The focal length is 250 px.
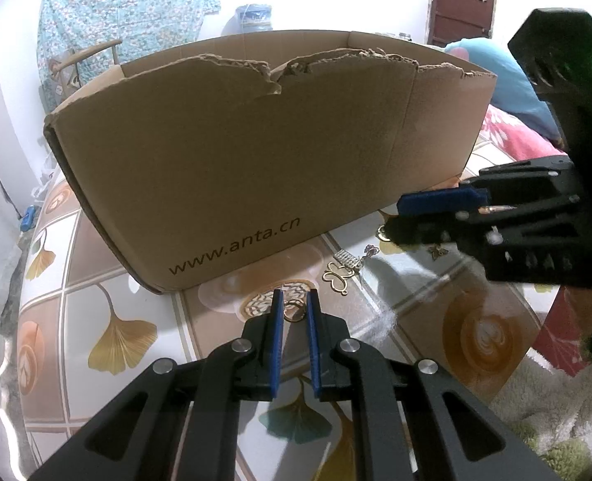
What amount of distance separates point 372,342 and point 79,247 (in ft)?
0.732

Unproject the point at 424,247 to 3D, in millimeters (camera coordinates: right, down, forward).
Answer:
(86, 5, 155)

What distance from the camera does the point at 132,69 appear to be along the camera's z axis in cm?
17.3

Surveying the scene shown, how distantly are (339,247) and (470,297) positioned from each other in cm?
9.2

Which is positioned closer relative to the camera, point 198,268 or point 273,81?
point 273,81

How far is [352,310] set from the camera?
0.128 meters

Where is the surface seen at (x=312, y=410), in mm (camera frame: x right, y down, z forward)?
(8, 75, 94)

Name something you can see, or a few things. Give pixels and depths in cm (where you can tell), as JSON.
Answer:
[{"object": "small gold ring", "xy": [293, 310]}, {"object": "gold butterfly pendant", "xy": [338, 277], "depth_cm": 14.2}, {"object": "small silver rectangular charm", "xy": [347, 259], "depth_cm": 15.0}, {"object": "small dark charm", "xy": [438, 252], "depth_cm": 15.2}]

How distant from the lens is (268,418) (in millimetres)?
91

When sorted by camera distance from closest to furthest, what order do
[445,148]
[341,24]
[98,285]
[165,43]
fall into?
[98,285], [445,148], [165,43], [341,24]

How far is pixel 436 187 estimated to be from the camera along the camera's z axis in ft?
0.645

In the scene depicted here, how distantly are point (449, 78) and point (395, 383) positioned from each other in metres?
0.158

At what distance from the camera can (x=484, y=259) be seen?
0.280 ft

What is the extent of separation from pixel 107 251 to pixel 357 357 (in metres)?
0.179

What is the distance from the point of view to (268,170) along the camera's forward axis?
0.102 m

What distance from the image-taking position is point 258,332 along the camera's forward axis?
93 millimetres

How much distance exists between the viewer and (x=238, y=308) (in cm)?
12.9

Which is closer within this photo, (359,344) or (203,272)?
(359,344)
